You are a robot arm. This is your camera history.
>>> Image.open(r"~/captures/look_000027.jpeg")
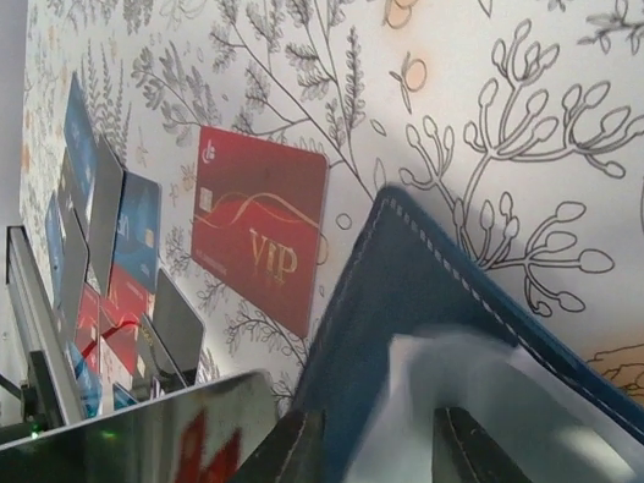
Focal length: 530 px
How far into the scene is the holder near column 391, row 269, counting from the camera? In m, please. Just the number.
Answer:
0.121
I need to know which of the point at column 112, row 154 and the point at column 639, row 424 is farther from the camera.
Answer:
point at column 112, row 154
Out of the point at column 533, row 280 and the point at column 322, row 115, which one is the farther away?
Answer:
point at column 322, row 115
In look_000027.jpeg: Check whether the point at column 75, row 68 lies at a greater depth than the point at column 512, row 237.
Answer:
yes
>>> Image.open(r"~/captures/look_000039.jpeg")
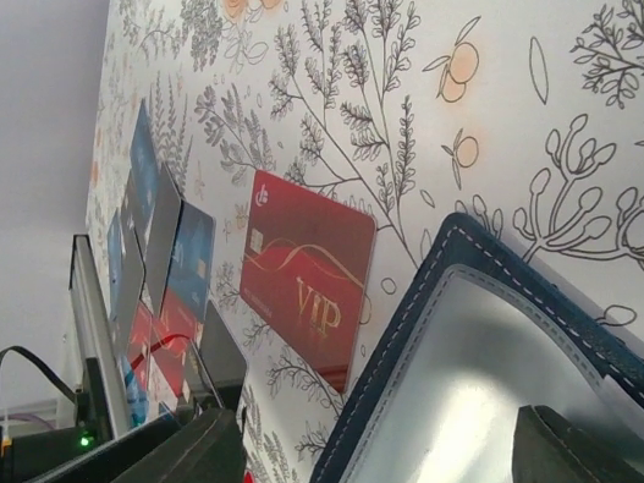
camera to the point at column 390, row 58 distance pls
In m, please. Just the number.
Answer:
0.140
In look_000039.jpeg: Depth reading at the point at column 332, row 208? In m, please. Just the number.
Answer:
0.162
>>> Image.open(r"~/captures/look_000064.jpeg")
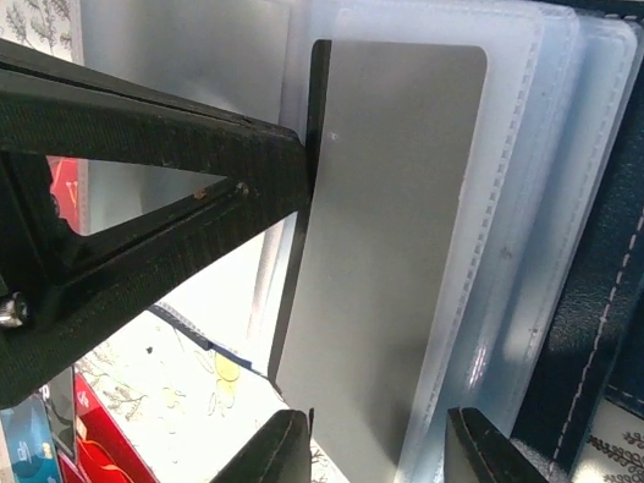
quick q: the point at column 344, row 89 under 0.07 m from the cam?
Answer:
no
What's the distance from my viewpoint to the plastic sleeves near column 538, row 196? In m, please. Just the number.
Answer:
0.085
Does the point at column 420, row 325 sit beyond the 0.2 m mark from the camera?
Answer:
no
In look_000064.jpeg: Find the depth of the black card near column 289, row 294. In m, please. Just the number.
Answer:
0.133
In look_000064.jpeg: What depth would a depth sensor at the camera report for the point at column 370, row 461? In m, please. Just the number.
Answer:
0.115
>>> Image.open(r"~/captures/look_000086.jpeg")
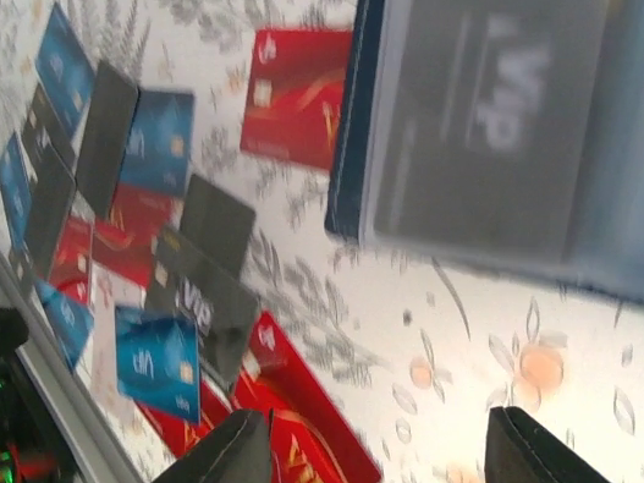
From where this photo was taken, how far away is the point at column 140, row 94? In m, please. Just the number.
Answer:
0.298
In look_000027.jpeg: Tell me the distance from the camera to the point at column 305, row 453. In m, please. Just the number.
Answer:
0.078
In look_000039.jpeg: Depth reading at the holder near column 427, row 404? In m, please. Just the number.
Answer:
0.120
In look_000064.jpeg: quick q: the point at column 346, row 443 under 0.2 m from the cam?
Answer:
yes
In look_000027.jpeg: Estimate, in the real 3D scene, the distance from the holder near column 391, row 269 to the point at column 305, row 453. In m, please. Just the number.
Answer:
0.053
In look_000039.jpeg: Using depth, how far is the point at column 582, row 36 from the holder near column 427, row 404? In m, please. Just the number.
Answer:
0.084
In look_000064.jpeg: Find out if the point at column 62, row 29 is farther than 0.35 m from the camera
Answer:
no
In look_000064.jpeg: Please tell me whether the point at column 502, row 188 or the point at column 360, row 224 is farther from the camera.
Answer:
point at column 360, row 224
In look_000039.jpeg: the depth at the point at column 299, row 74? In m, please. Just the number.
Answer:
0.185
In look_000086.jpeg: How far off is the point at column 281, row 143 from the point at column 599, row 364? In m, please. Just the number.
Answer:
0.145
